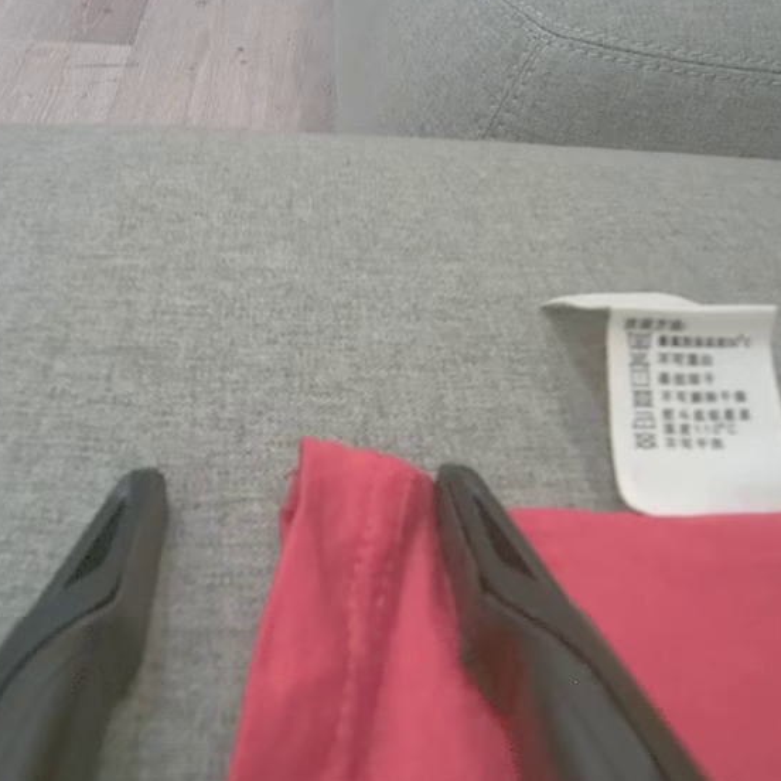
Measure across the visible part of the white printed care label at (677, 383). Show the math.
Physical size: about 3.8 cm
Edges: (659, 297), (704, 512)
Apparent size = sqrt((704 - 659)^2 + (512 - 297)^2) = 220 px
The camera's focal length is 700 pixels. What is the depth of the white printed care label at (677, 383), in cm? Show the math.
Distance = focal length * physical size / apparent size = 700 * 3.8 / 220 = 12.1 cm
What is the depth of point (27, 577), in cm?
9.2
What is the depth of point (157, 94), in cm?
83.1
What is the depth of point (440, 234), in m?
0.145
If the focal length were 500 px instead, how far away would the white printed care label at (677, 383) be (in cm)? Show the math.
Distance = focal length * physical size / apparent size = 500 * 3.8 / 220 = 8.6 cm
